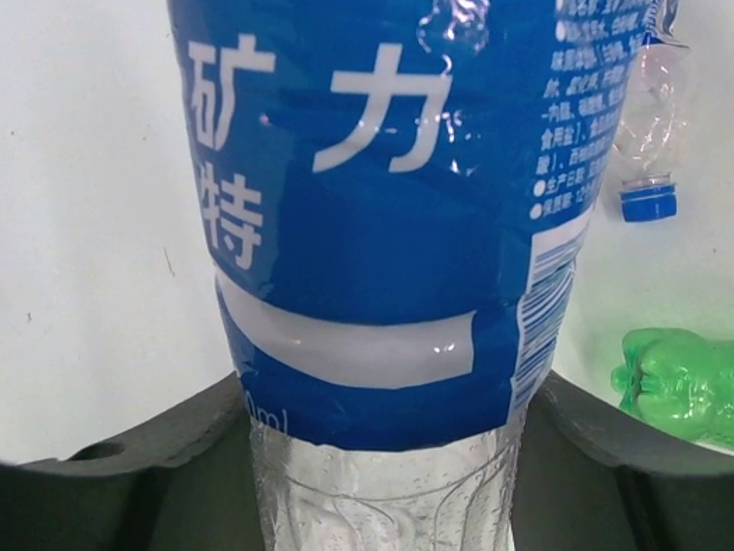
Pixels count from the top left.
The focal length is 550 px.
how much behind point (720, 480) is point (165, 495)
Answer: Roughly 1.1 inches.
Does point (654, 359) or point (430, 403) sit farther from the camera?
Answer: Point (654, 359).
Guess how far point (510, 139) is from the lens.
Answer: Roughly 2.6 inches.
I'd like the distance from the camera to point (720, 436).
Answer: Roughly 10.3 inches.
